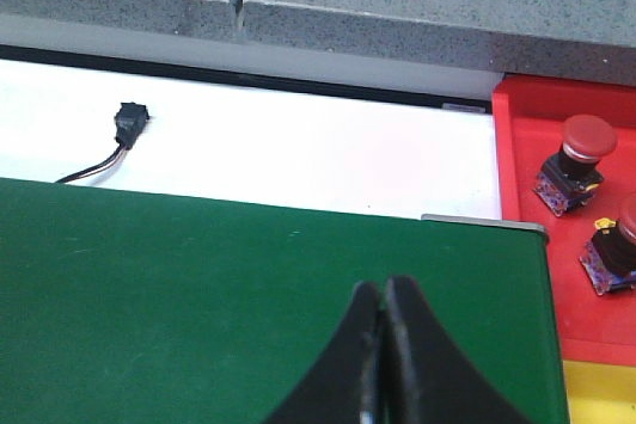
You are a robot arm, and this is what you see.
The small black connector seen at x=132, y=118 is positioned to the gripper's left.
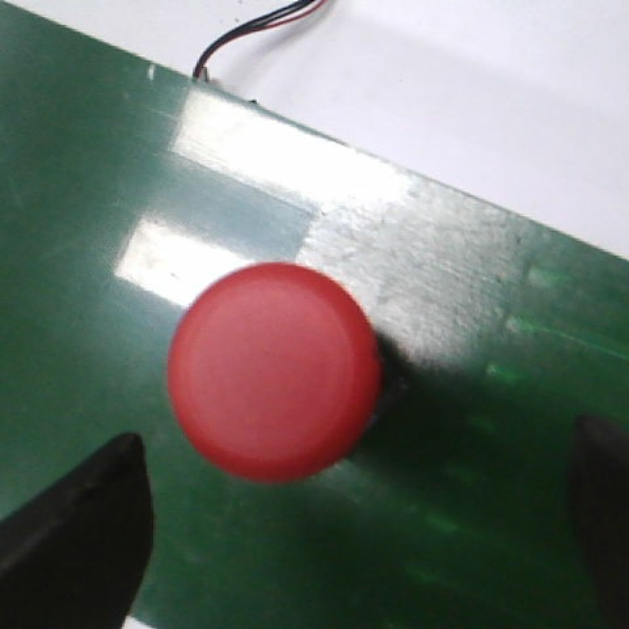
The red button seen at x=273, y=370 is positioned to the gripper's left.
